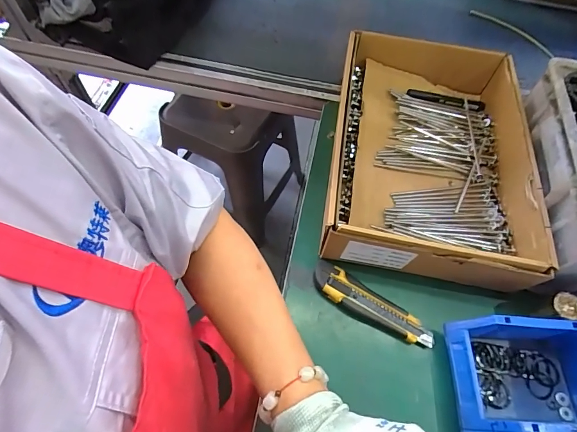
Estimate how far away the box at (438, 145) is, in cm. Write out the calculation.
Opposite edges: (438, 43), (438, 279)
True size parallel to the image plane ≈ 35.2 cm
Apparent size = 279 - 43 = 236 px
Focal length ≈ 370 px
Depth = focal length × true size / apparent size = 370 × 35.2 / 236 = 55.2 cm
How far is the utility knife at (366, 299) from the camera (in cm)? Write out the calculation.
Opposite edges: (315, 270), (432, 348)
True size parallel to the image plane ≈ 17.5 cm
Apparent size = √((432 - 315)² + (348 - 270)²) = 141 px
Depth = focal length × true size / apparent size = 370 × 17.5 / 141 = 45.9 cm
